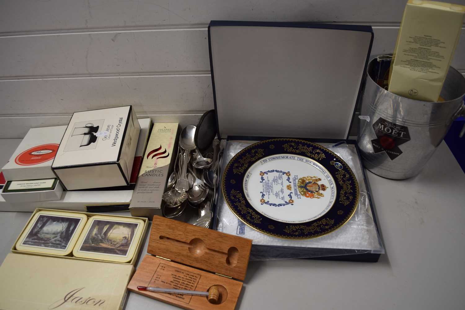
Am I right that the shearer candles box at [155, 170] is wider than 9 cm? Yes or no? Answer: no
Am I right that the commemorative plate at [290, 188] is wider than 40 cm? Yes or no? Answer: no
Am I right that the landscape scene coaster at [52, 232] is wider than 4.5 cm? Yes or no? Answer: yes
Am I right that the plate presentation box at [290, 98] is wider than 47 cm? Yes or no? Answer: no
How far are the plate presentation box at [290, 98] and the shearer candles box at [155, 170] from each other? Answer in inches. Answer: 11.9 in
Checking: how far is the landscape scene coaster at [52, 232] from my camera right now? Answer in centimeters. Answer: 78.5 cm
